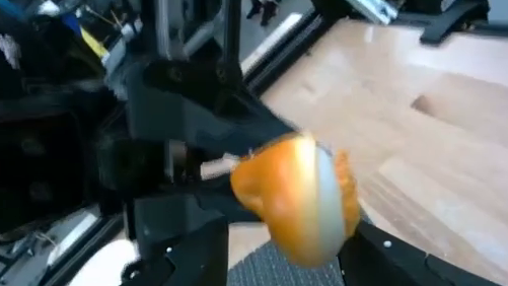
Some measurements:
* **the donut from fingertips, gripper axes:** right by 0.2 centimetres, then up by 1.9 centimetres, then back by 2.6 centimetres
